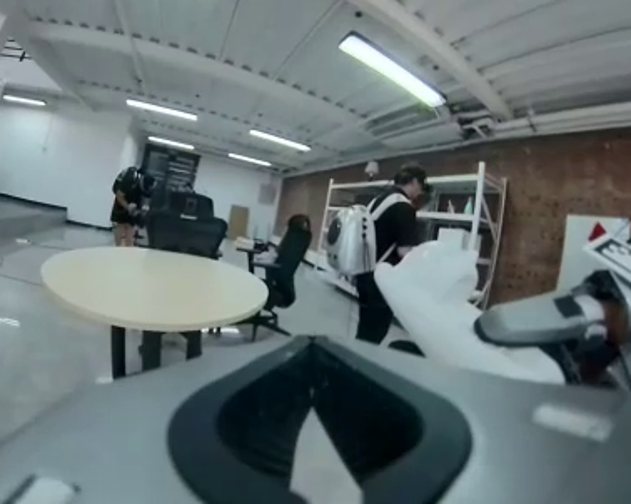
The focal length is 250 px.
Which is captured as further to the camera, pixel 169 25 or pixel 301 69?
pixel 301 69

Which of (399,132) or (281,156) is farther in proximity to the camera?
(281,156)

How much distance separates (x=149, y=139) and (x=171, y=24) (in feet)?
9.887

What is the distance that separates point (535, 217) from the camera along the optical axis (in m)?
1.895

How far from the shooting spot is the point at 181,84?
2.625 meters

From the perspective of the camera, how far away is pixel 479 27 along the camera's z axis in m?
1.158

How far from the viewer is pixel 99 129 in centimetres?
313.5

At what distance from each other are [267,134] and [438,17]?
113.10 inches

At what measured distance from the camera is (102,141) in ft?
10.577

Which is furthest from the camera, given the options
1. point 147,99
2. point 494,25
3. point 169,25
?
point 147,99

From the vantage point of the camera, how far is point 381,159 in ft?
12.511

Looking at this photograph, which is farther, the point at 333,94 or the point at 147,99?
the point at 147,99

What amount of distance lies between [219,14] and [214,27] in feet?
0.677

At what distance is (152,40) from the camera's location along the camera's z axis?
1696mm

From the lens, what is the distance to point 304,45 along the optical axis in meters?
1.779

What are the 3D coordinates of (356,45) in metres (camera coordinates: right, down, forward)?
(0.280, -1.320, 1.298)

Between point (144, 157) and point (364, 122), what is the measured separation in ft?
13.019

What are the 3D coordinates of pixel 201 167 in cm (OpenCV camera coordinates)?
(-215.9, -155.9, 428.2)

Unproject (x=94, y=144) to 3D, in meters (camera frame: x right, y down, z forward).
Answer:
(-3.787, -1.739, 3.164)

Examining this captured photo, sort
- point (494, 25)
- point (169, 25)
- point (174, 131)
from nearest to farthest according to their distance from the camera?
point (494, 25), point (169, 25), point (174, 131)

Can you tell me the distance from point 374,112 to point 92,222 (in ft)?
16.367

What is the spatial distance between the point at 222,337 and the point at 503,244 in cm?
262.4

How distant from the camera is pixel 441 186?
2539 millimetres
